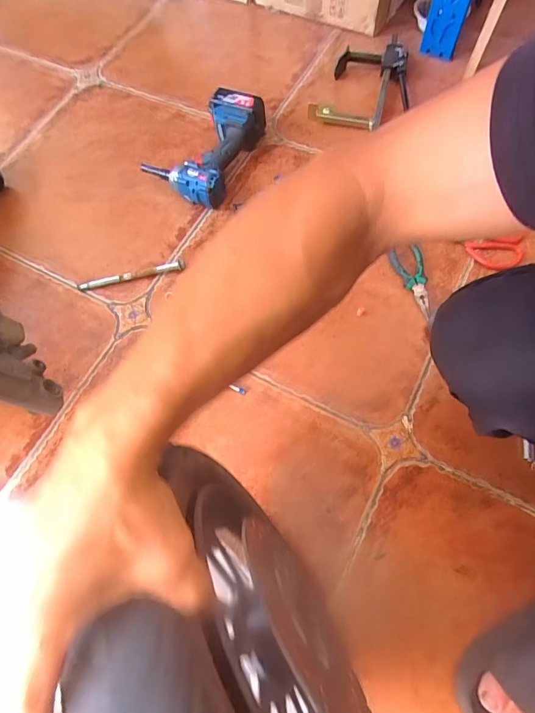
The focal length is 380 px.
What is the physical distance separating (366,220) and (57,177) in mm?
815

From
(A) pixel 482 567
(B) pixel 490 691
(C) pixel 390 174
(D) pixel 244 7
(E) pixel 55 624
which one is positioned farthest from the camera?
(D) pixel 244 7

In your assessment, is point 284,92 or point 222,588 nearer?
point 222,588

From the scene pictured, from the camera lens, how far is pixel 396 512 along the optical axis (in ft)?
1.773

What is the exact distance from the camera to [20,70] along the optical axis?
0.899 metres

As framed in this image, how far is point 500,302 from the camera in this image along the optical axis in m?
0.261

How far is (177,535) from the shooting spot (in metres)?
0.199

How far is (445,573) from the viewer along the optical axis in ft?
1.668

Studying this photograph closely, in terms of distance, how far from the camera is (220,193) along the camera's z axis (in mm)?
726

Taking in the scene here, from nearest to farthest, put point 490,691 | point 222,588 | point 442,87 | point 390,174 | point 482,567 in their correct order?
point 390,174, point 222,588, point 490,691, point 482,567, point 442,87

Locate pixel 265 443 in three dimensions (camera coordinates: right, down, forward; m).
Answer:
(-0.003, 0.132, 0.586)

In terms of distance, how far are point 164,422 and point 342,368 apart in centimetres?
45.4

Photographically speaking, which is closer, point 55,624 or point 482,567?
point 55,624

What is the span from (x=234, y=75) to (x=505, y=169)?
92.9cm

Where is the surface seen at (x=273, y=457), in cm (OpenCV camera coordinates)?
(0.9, 15.2, 57.8)

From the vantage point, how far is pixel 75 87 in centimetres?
89.6

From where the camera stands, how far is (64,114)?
2.808 ft

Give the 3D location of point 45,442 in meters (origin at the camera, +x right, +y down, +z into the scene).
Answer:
(-0.349, 0.135, 0.603)

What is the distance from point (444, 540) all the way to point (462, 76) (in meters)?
0.894

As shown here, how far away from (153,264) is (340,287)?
557 mm

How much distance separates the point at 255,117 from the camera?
747 millimetres

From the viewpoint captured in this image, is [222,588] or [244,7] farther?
[244,7]

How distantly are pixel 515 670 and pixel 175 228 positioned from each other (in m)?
0.814
